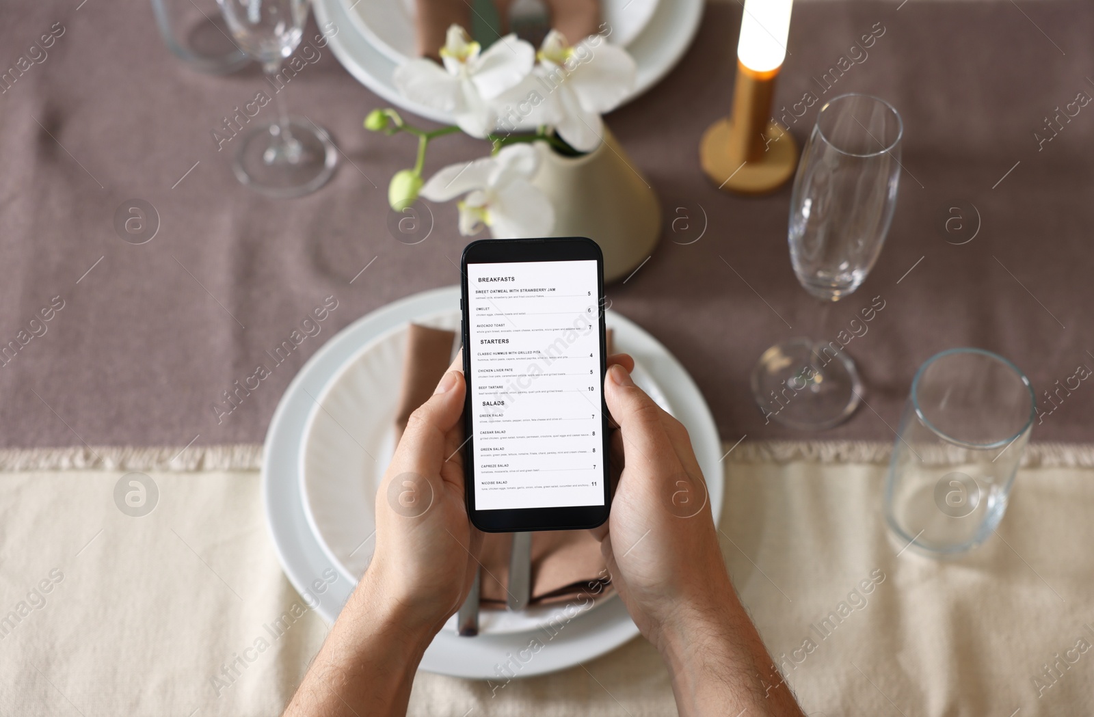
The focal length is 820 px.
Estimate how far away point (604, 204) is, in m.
0.73
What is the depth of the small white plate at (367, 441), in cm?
66.3
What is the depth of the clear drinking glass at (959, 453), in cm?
65.8
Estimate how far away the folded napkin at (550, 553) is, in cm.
61.4
